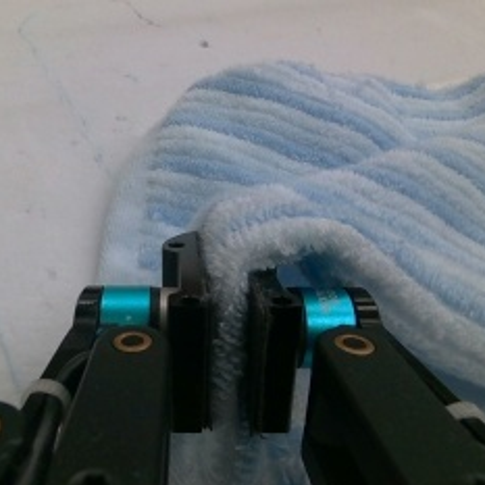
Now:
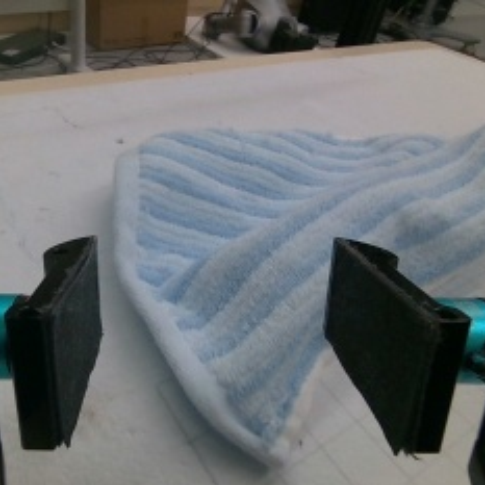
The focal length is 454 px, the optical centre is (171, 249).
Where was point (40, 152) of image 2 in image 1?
[112, 51]
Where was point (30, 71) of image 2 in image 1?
out of view
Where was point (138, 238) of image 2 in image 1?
moved
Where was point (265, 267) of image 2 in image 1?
moved
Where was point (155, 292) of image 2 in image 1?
moved
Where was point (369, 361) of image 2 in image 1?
on the gripper
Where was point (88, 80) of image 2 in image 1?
out of view
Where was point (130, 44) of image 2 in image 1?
out of view
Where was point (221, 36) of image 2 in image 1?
out of view
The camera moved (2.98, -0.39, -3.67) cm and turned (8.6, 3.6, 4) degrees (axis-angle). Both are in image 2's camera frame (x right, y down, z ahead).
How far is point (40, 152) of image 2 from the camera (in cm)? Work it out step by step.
Same point in image 1: (112, 51)
Lens distortion: small
Without the rotation = (112, 51) rotated by (-8.6, -3.6, -4) degrees = (76, 131)
Parallax in x = 76 − 40 = 36 px
Pixels from centre = 76 − 171 = -95 px
Depth = (focal length × move right − pixels from centre × move ahead) ÷ parallax = (454 × 2.98 − (-95) × (-3.67)) ÷ 36 = (1352.92 − 348.65) ÷ 36 = 1004.27 ÷ 36 = 27.9 cm
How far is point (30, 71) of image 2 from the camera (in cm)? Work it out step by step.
Same point in image 1: out of view, so can't triangulate
Estimated depth ≈ 196.7 cm
